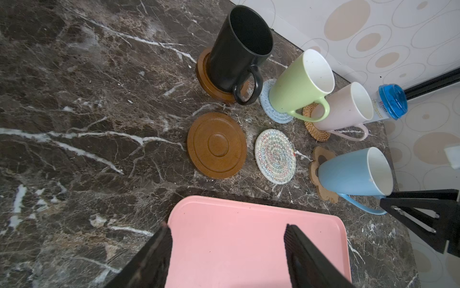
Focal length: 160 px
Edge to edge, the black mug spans 8 centimetres.
